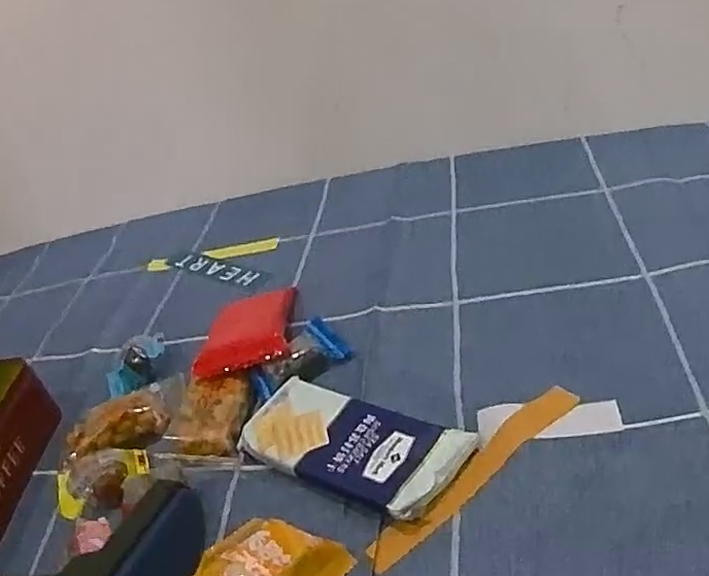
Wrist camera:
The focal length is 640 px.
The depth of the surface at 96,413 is 388 mm.
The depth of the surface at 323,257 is 514 mm.
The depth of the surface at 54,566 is 311 mm.
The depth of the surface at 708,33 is 487 mm.
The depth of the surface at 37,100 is 637 mm.
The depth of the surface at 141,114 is 631 mm.
